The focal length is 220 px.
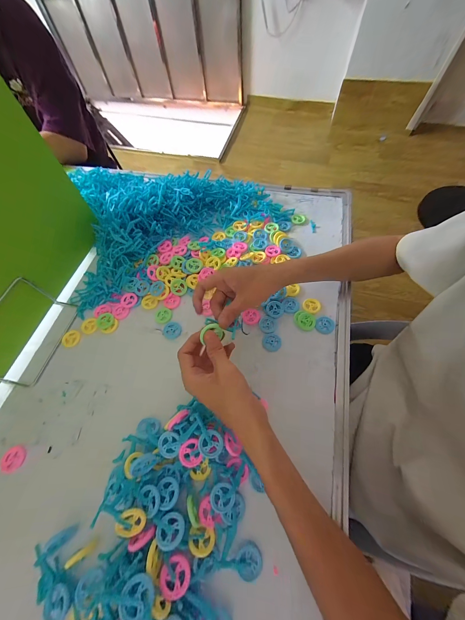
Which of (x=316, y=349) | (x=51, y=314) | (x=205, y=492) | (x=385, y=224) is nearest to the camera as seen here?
(x=205, y=492)

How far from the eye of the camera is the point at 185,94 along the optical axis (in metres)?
1.67

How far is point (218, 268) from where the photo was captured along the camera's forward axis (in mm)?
419

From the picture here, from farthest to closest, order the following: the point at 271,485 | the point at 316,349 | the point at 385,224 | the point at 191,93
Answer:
1. the point at 191,93
2. the point at 385,224
3. the point at 316,349
4. the point at 271,485

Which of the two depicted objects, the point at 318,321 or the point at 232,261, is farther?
the point at 232,261

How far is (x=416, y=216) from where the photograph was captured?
1.12 metres

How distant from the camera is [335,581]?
0.613 ft

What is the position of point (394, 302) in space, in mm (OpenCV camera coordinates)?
(664, -32, 920)

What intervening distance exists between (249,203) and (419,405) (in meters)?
0.48

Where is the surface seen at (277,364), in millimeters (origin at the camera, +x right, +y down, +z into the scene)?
(70, 84, 348)

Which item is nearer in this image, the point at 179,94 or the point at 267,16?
the point at 267,16

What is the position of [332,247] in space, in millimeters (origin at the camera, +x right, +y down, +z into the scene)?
(202, -125, 451)

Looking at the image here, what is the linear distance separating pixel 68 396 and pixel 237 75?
82.04 inches

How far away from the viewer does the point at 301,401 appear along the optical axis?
12.62 inches

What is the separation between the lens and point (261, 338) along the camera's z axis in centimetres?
36.8

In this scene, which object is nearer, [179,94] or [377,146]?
[377,146]

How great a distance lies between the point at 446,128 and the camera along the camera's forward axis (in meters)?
1.42

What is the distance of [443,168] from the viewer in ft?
4.31

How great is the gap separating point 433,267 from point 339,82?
2.55 meters

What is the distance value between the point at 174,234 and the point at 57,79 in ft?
1.95

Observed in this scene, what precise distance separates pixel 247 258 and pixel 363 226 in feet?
3.31

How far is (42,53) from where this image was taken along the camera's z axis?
0.57 meters

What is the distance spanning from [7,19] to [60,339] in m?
0.79
